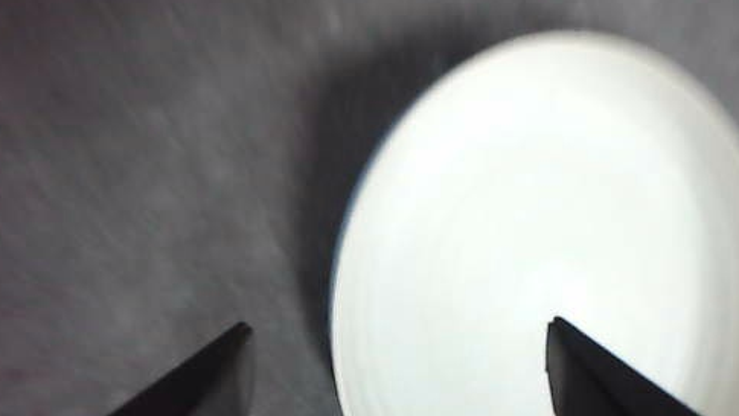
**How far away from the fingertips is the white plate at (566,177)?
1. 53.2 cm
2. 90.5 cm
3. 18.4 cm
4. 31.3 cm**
3.

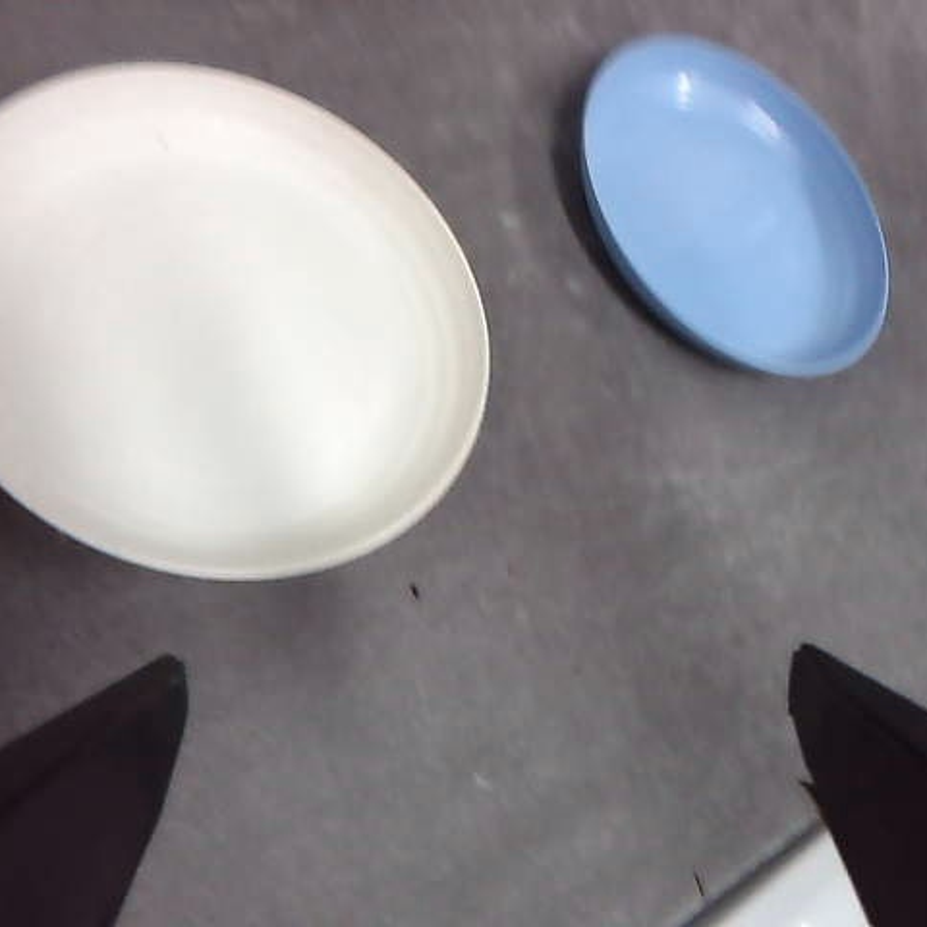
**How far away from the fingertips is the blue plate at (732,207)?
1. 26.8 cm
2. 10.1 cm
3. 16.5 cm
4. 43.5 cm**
4.

